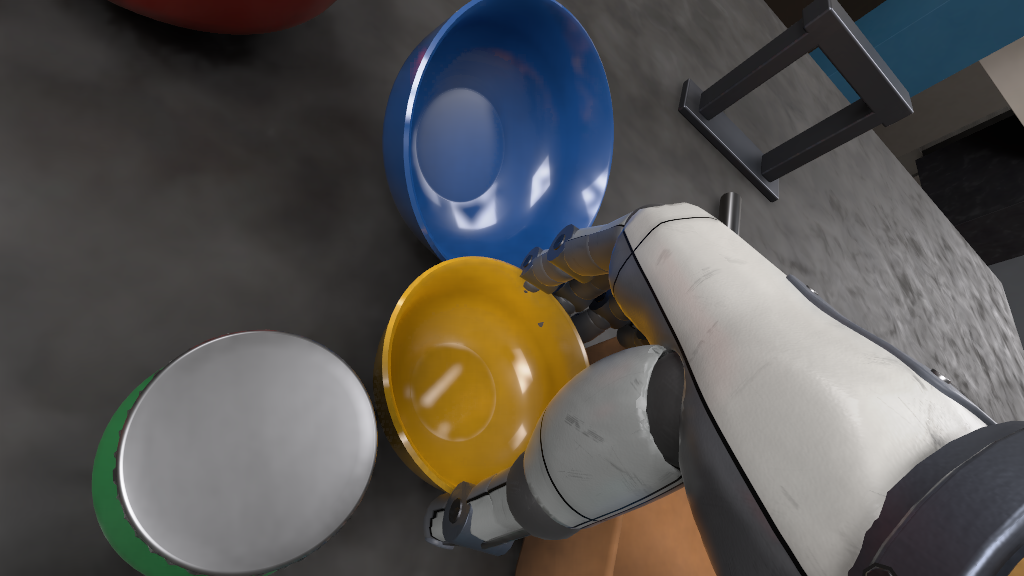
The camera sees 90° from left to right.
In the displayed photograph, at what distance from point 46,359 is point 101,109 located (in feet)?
0.294

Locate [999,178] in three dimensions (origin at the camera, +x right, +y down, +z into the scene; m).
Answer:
(1.734, -0.389, 1.834)

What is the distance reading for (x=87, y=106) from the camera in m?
0.179

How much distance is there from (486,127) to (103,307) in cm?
16.9

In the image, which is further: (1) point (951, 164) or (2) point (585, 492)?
(1) point (951, 164)

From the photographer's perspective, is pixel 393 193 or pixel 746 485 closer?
pixel 746 485

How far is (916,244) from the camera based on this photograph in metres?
0.692

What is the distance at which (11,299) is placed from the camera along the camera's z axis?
15.0 cm

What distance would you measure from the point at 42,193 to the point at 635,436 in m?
0.193

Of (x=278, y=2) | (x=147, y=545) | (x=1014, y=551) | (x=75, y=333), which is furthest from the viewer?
(x=278, y=2)

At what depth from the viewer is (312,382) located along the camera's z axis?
0.367 ft

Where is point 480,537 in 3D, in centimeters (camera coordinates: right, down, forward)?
(-0.9, 6.8, 14.2)

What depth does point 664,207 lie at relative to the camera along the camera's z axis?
0.437ft

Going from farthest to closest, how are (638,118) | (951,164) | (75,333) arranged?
(951,164), (638,118), (75,333)

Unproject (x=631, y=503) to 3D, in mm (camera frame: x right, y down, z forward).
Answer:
(24, 43, 104)

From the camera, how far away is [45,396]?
0.481 feet

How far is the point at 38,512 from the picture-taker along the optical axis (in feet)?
0.453

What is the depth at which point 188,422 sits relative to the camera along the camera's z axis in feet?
0.318

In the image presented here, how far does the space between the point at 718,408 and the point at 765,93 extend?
0.589m

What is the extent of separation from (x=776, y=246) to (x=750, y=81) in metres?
0.140

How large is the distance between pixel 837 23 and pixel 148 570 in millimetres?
455

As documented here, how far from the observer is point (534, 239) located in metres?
0.261

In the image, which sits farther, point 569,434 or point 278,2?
point 278,2
